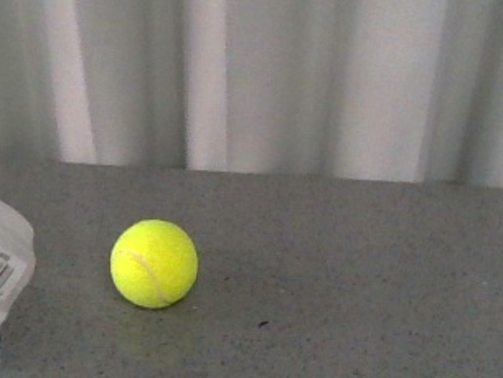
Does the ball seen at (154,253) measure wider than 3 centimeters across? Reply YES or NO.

YES

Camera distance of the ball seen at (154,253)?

About 49.6 centimeters

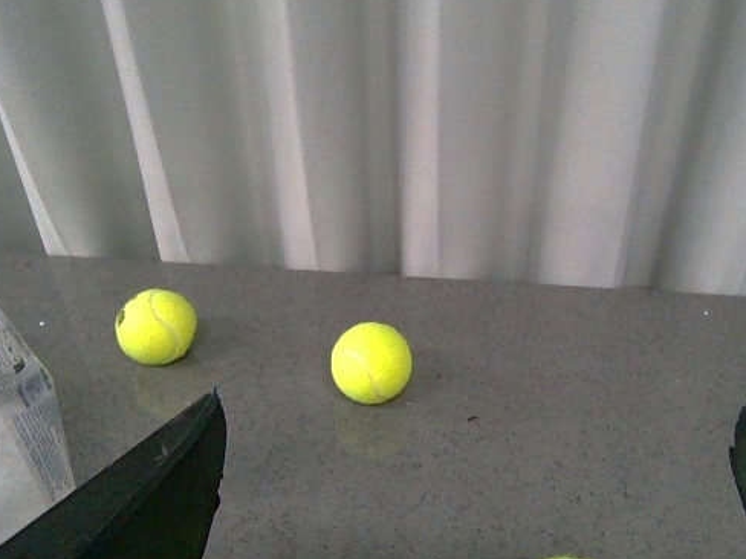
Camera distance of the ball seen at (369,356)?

About 49.6 centimeters

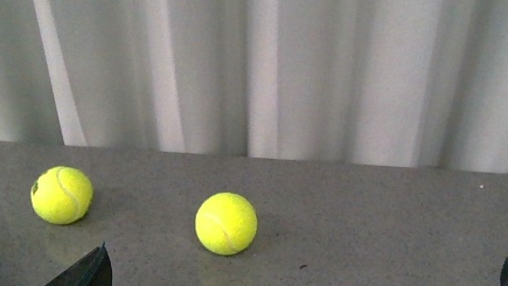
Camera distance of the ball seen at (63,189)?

About 53.7 centimeters

